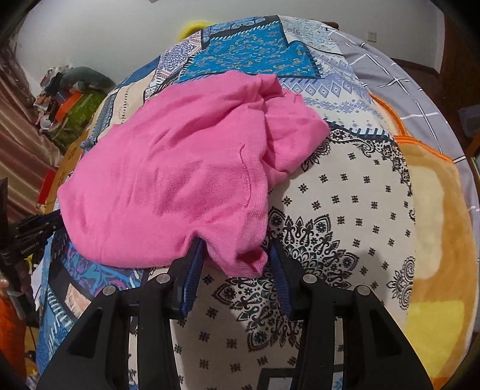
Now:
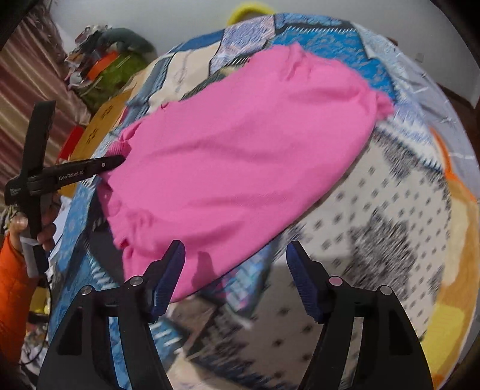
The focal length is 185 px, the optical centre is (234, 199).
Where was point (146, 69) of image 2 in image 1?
[99, 107]
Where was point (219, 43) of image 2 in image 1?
[155, 70]
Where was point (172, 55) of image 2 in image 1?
[117, 90]
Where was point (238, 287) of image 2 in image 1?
hidden
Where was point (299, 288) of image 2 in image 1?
on the gripper
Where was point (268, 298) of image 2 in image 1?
hidden
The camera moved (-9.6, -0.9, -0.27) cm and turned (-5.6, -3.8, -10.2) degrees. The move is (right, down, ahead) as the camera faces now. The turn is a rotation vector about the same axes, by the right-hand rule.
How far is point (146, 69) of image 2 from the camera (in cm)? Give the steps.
Same point in image 1: (99, 107)
Lens distortion: too large to triangulate
Estimated depth ~ 51.8 cm
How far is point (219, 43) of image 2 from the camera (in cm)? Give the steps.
Same point in image 1: (155, 70)
Lens distortion: too large to triangulate
Estimated depth ~ 40.8 cm
